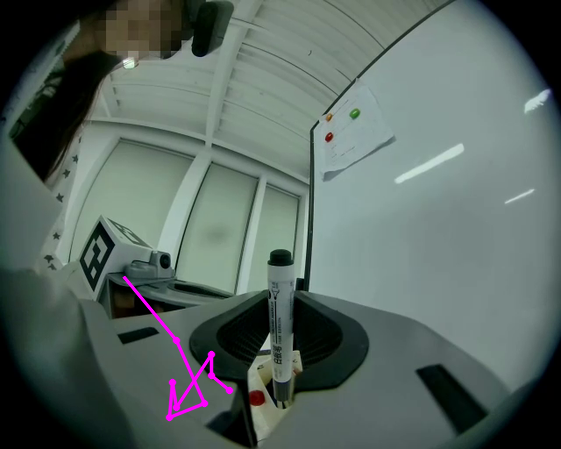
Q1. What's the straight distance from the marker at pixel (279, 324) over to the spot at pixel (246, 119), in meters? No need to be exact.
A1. 1.8

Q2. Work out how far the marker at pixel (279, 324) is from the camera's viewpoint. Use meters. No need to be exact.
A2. 0.1

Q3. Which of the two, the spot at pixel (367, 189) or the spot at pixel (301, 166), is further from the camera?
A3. spot at pixel (301, 166)

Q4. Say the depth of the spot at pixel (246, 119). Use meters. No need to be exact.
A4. 1.3

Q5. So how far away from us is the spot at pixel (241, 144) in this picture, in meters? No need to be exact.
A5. 1.5

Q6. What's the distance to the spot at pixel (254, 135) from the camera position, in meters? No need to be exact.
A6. 1.5

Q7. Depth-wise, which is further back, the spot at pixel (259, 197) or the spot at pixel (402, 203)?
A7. spot at pixel (259, 197)

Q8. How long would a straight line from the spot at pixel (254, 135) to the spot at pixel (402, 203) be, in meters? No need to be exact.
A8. 1.8

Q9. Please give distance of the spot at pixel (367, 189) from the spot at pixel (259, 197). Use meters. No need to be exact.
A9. 1.7

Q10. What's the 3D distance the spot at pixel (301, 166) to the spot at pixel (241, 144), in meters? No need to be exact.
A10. 0.9

